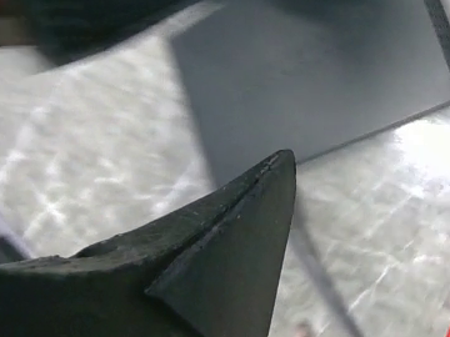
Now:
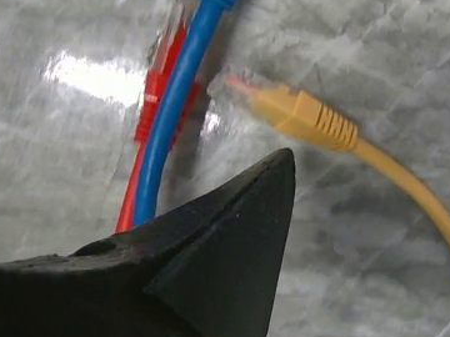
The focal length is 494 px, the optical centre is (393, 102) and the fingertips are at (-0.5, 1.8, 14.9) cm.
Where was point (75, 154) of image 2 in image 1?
[424, 284]
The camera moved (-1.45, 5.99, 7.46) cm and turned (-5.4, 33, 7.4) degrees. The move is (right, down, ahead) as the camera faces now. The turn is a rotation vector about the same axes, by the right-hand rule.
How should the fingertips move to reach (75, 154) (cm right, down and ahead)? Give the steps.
Match in image 1: (424, 284)
Lens distortion: small
With the camera's turn undone = (424, 284) rotated by (5.4, -33, -7.4) degrees = (144, 265)
Disparity in y = 265 - 154 = 111 px
Pixels from centre = 265 - 102 = 163 px
Depth = (focal length · move down - pixels from centre · move ahead) / disparity = (494 · 5.99 - 163 · 7.46) / 111 = (2959.06 - 1215.98) / 111 = 1743.08 / 111 = 15.7 cm
Right of the camera = (x - centre x) · depth / focal length = (75 - 393) · 15.7 / 494 = -10.1 cm
Down from the camera = (y - centre y) · depth / focal length = (154 - 102) · 15.7 / 494 = 1.7 cm
From the fingertips = (right, down, depth) - fingertips = (-10.1, 1.7, 15.7) - (-0.5, 1.8, 14.9) = (-9.6, -0.1, 0.8) cm
Would the fingertips close on that exact spot? no
